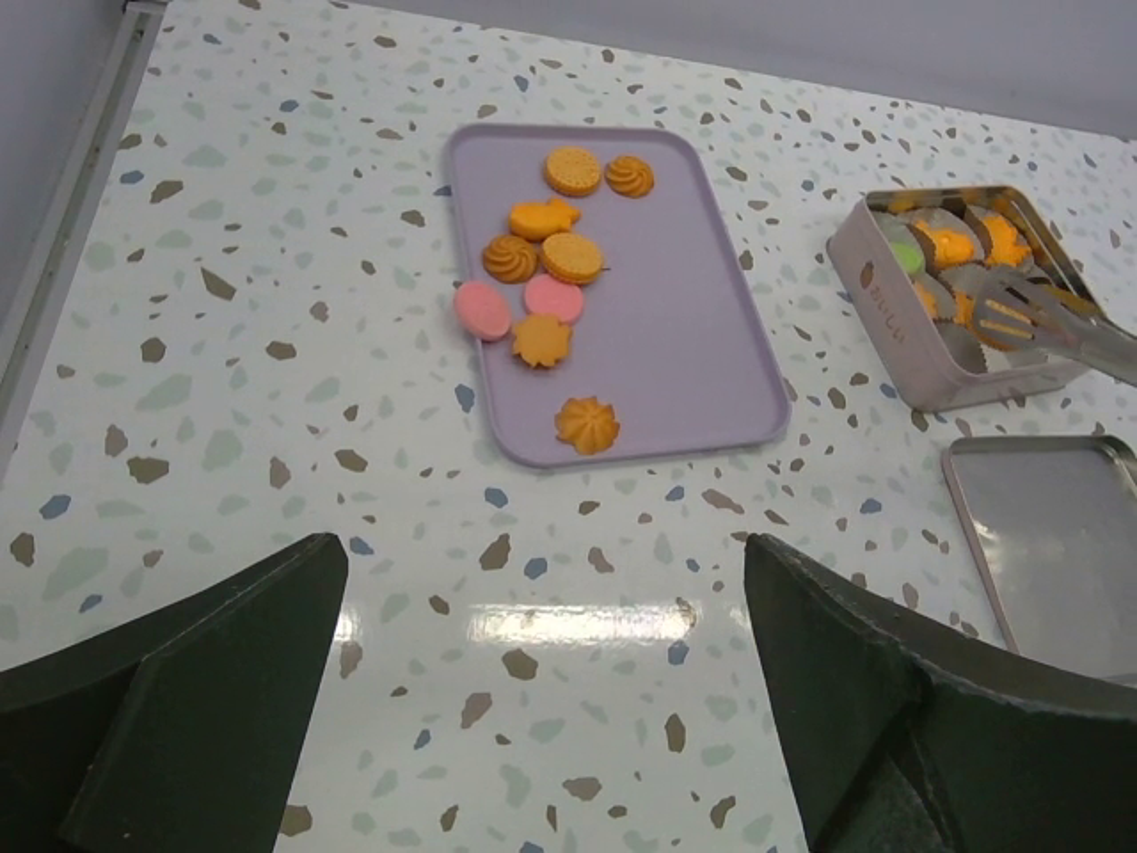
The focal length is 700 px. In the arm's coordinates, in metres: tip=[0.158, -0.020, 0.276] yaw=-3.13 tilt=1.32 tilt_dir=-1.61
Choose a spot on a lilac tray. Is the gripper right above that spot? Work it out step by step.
Lilac tray: at (668, 338)
Going straight down, the gripper lands at: (465, 694)
Error right in the image ≈ 0.132 m
Error up in the image ≈ 0.255 m
Image right, in the arm's axes = (cos(yaw), sin(yaw)) = (cos(-3.13), sin(-3.13)) = (-1.000, -0.012)
Image up, in the arm's axes = (-sin(yaw), cos(yaw)) = (0.012, -1.000)
Move = error right × image right + error up × image up = 0.132 × (-1.000, -0.012) + 0.255 × (0.012, -1.000) = (-0.129, -0.257) m
Goal = tip + move = (0.158, -0.020) + (-0.129, -0.257) = (0.029, -0.277) m
Length of the move = √((-0.129)² + (-0.257)²) = 0.288 m
Lined up (within 0.02 m)? 0.288 ≥ 0.02, so no
